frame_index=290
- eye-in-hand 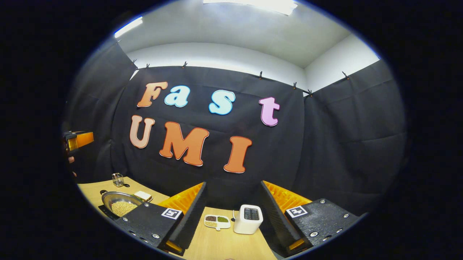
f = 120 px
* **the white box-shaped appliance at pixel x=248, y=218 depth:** 15.6 inches.
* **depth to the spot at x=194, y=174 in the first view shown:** 28.1 inches.
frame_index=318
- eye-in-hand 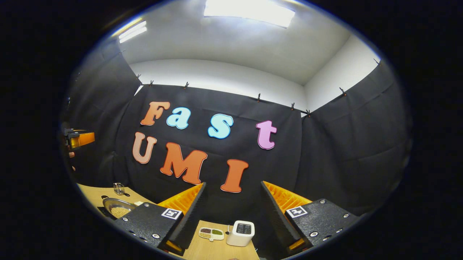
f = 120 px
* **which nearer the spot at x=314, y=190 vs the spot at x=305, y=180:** The spot at x=314, y=190.
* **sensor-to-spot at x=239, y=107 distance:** 36.5 inches.
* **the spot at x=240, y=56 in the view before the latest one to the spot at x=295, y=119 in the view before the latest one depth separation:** 35.8 inches.
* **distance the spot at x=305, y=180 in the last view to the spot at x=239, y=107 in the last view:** 32.6 inches.
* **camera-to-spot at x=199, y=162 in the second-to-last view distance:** 28.4 inches.
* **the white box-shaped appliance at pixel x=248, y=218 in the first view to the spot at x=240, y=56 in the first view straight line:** 97.4 inches.
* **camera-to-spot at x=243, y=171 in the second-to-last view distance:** 29.3 inches.
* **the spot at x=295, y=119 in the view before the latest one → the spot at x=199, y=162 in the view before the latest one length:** 31.3 inches.
